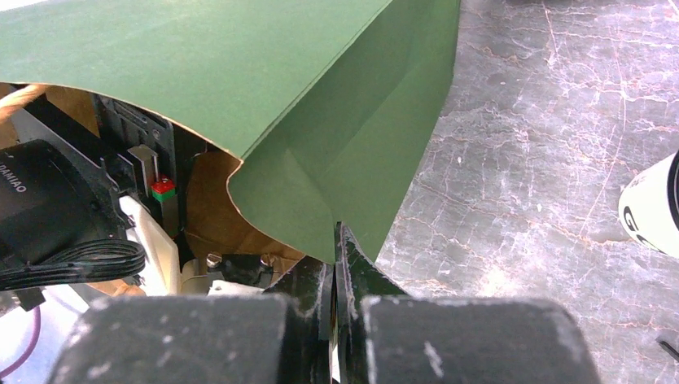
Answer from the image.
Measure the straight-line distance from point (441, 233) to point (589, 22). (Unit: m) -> Approximately 0.21 m.
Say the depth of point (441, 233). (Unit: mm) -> Approximately 301 mm.
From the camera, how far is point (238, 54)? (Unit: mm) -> Approximately 110 mm.
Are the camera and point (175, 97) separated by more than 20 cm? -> No.
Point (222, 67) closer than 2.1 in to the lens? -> No.
